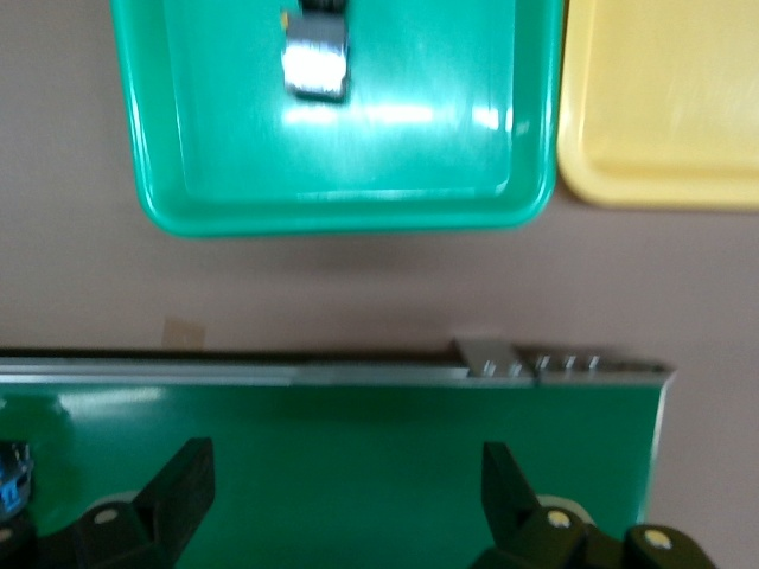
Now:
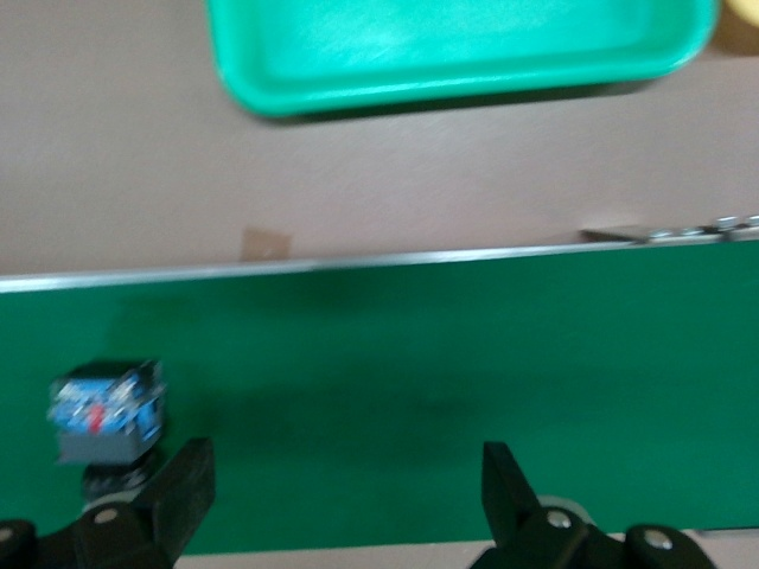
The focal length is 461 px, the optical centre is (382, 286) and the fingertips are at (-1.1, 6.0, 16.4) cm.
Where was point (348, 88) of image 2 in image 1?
[252, 222]
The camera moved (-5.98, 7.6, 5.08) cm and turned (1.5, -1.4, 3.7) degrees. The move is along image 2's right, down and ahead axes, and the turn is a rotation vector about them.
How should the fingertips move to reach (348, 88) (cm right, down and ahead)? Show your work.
Same point in image 1: (252, 222)
Lens distortion: small
Without the rotation = (252, 222) rotated by (-1.5, 1.4, -3.7) degrees = (261, 243)
Disparity in y = 243 - 88 = 155 px
Pixels from centre = 243 - 286 = -43 px
Depth = (focal length * move down - pixels from centre * move ahead) / disparity = (461 * 7.6 - (-43) * 5.08) / 155 = (3503.6 - (-218.44)) / 155 = 3722.04 / 155 = 24.0 cm
Right of the camera = (x - centre x) * depth / focal length = (348 - 382) * 24.0 / 461 = -1.8 cm
Down from the camera = (y - centre y) * depth / focal length = (88 - 286) * 24.0 / 461 = -10.3 cm
Offset = (right, down, depth) - fingertips = (-1.8, -10.3, 24.0) - (-1.1, 6.0, 16.4) = (-0.7, -16.3, 7.6) cm
Between the fingers? no
